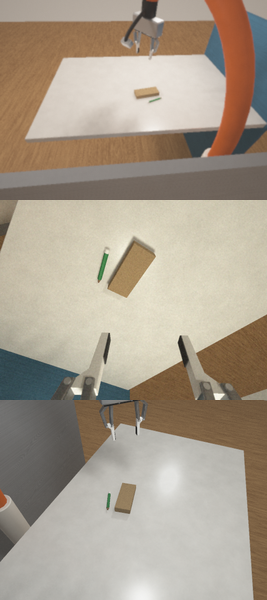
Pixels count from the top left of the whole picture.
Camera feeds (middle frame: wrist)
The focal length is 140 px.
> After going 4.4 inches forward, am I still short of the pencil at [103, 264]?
yes
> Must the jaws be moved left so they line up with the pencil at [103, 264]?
yes
